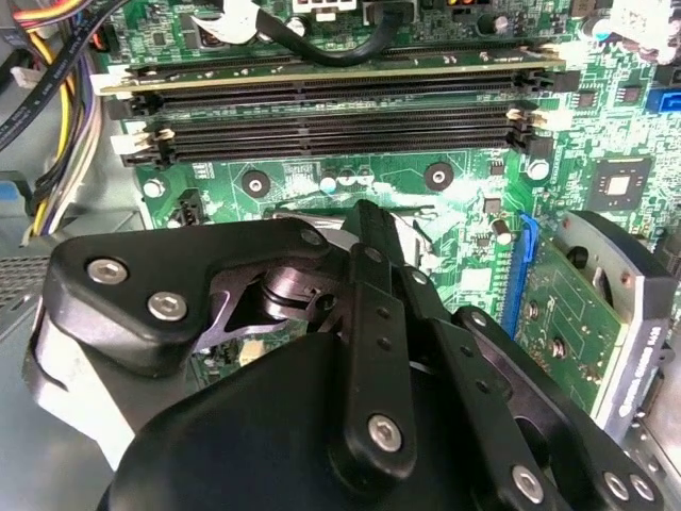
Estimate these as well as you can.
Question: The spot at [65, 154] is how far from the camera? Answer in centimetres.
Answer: 15.5 cm

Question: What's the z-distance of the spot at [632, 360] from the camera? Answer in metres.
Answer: 0.123 m

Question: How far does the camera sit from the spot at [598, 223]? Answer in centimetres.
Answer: 14.0 cm

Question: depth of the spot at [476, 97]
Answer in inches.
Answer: 6.1 in

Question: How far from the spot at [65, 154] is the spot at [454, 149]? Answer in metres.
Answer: 0.147 m

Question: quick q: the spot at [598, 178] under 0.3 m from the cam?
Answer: yes

